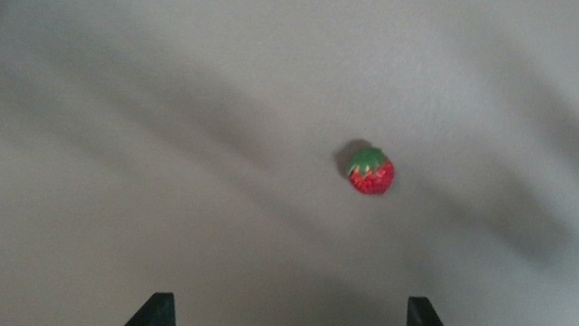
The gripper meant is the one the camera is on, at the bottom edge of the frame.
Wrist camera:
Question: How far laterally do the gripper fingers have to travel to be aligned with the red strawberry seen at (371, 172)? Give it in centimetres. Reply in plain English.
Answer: The arm's lateral step to align the jaws with the red strawberry seen at (371, 172) is 4.7 cm right.

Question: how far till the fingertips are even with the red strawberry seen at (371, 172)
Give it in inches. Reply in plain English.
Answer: The approach depth from the fingertips to the red strawberry seen at (371, 172) is about 4.4 in.

